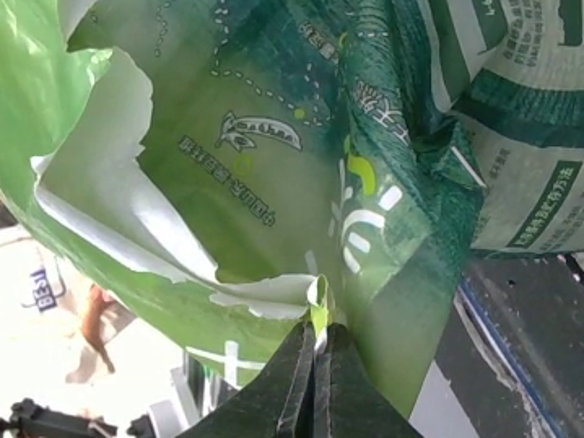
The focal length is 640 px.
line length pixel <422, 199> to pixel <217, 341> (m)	0.060
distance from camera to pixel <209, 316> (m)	0.151
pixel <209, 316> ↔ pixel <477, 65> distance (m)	0.084
